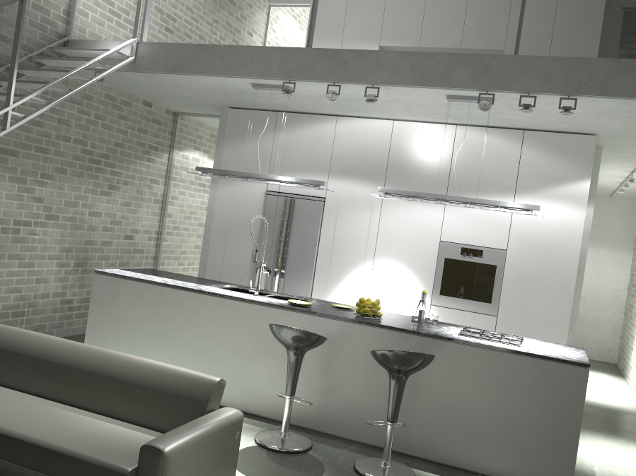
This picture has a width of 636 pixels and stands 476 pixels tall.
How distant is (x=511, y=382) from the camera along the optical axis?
4.65 m

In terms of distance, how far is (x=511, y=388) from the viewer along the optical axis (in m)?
4.65

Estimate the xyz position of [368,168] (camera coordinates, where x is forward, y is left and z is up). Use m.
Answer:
(7.07, -0.57, 0.79)

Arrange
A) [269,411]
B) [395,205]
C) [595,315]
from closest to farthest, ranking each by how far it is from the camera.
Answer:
1. [269,411]
2. [395,205]
3. [595,315]

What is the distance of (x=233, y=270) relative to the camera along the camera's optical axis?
762 centimetres

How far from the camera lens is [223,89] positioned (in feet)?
22.0

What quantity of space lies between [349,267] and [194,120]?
3224mm

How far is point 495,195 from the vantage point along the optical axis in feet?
21.6

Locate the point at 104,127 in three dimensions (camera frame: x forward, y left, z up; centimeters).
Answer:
(746, 253, 131)

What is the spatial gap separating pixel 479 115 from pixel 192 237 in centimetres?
426

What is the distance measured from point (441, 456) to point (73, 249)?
4752mm

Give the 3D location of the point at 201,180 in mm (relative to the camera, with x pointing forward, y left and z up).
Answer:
(8554, 1580, 786)

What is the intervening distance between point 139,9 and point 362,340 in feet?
13.3

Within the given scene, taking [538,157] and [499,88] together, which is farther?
[538,157]

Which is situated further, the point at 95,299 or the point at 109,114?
the point at 109,114

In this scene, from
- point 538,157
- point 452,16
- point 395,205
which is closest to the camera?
point 538,157

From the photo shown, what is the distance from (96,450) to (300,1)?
9.09 m

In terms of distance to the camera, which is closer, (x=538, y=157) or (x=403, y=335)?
(x=403, y=335)

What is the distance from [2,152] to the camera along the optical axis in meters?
6.17

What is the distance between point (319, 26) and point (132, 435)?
7.63 meters

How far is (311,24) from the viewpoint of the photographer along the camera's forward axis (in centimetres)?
574

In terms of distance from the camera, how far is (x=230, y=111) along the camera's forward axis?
303 inches

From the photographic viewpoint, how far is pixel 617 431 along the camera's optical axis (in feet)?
21.5
